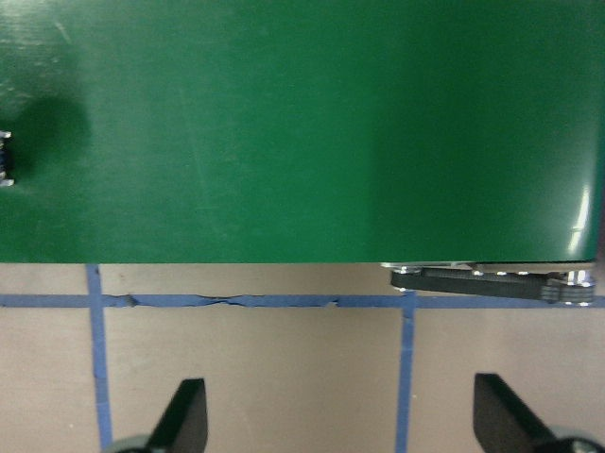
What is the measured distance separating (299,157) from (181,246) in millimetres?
85

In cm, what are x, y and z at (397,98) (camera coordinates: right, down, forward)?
(5.2, -7.1, 24.4)

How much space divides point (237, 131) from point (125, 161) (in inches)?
2.55

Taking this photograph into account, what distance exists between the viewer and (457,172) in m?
0.25

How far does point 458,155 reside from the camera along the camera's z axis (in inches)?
9.86

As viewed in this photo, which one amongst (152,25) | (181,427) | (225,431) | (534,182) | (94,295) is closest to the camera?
(181,427)

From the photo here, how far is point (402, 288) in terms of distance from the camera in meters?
0.30

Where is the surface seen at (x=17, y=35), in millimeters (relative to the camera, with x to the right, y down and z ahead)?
(-153, -102, 232)

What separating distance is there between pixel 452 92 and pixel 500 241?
0.09 m

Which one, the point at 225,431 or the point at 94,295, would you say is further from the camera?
the point at 225,431

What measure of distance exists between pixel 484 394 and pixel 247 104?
182mm

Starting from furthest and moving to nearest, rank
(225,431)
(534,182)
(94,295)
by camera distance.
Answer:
(225,431)
(94,295)
(534,182)

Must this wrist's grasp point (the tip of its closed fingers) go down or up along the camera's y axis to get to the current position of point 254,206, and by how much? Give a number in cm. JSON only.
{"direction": "up", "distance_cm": 6.9}

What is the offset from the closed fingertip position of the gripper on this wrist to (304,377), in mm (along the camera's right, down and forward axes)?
(-11, 62, 188)

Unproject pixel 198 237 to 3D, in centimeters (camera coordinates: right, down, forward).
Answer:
(-6.1, 0.6, 25.2)

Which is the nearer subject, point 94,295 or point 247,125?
point 247,125

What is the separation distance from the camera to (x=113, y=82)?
23.8 centimetres

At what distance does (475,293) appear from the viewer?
0.28 metres

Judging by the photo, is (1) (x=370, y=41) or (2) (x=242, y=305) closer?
(1) (x=370, y=41)

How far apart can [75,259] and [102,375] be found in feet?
0.44

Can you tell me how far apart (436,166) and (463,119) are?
3.0cm

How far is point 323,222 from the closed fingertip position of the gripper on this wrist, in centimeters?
11.1

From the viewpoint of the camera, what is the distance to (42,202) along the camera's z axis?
0.25 metres

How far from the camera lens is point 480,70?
9.58 inches

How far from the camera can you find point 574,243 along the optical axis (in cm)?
26.2

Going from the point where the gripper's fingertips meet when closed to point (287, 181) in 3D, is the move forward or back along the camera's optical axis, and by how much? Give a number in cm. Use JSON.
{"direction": "forward", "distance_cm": 8.9}

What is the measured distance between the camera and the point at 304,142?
0.809 ft
